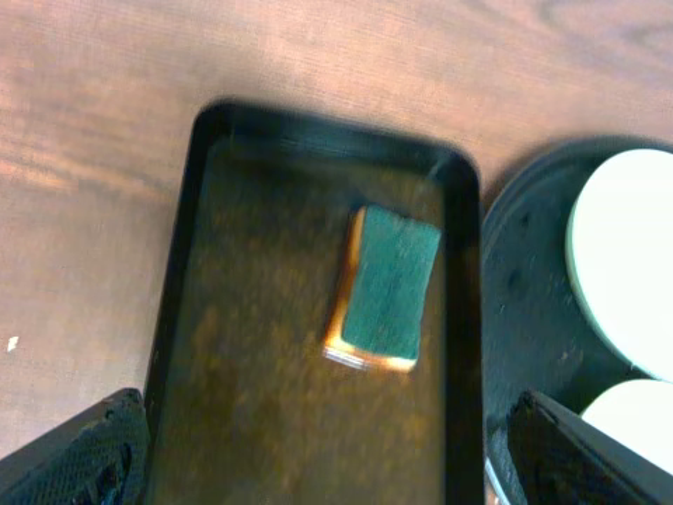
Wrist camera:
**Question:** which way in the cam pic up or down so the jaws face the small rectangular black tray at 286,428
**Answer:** Down.

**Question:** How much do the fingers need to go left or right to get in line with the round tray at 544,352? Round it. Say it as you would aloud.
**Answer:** Right: fifteen centimetres.

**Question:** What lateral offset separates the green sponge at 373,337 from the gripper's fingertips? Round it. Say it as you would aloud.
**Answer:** Right: three centimetres.

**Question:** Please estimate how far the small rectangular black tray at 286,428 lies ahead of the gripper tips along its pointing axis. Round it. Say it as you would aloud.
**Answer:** Twelve centimetres.

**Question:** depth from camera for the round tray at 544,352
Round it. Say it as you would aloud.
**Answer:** Thirty-two centimetres.

